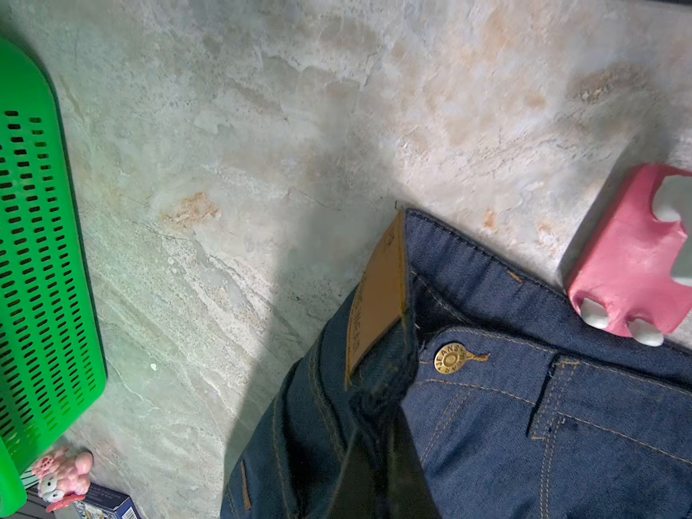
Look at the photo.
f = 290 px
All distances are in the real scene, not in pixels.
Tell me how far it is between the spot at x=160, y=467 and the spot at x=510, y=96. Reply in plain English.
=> The distance of the spot at x=160, y=467 from the spot at x=510, y=96 is about 48.8 centimeters.
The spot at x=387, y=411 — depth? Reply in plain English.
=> The distance from the camera to the spot at x=387, y=411 is 8.3 centimeters.
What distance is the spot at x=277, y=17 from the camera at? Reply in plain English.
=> The spot at x=277, y=17 has a depth from the camera of 15.6 centimeters.
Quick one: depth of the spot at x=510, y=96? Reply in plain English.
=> The spot at x=510, y=96 appears at a camera distance of 12.7 centimeters.
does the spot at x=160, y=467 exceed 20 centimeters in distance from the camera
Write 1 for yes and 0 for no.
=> 1
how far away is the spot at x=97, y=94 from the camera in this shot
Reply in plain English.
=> From the viewpoint of this photo, the spot at x=97, y=94 is 21.7 centimeters away.
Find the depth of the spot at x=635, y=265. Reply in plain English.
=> Along the camera's viewing axis, the spot at x=635, y=265 is 12.0 centimeters out.
